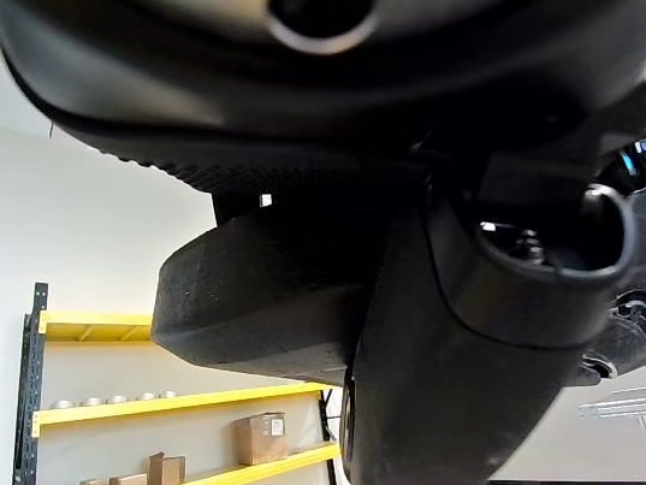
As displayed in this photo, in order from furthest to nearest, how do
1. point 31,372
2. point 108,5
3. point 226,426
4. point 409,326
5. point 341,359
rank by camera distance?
point 226,426
point 31,372
point 341,359
point 409,326
point 108,5

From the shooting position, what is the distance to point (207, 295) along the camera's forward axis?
113 mm

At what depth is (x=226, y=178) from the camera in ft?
0.26

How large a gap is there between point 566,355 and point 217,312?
88 mm

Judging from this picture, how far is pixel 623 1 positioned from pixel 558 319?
0.157 feet

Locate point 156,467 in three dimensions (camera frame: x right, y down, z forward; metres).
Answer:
(-0.588, 0.797, 1.250)

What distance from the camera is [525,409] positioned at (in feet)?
0.25

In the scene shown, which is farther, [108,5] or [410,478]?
[410,478]

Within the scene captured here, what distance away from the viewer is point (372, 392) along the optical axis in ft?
0.31

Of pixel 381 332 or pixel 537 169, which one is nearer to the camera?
pixel 537 169

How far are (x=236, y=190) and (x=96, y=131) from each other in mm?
29

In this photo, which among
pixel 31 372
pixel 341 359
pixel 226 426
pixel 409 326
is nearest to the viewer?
pixel 409 326

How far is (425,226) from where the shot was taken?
71 millimetres

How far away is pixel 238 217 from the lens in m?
0.12

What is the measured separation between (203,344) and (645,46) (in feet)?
0.40

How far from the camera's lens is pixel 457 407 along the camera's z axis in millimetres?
80

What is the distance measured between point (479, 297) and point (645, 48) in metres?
0.04

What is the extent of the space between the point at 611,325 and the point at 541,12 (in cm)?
15.2

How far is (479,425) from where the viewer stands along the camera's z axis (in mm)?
81

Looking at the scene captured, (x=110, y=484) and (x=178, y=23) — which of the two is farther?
(x=110, y=484)

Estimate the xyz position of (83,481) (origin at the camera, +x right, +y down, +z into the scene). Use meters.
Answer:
(-0.781, 0.781, 1.146)

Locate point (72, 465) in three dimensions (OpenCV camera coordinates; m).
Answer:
(-0.809, 0.720, 1.139)

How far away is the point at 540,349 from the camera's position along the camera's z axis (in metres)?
0.07
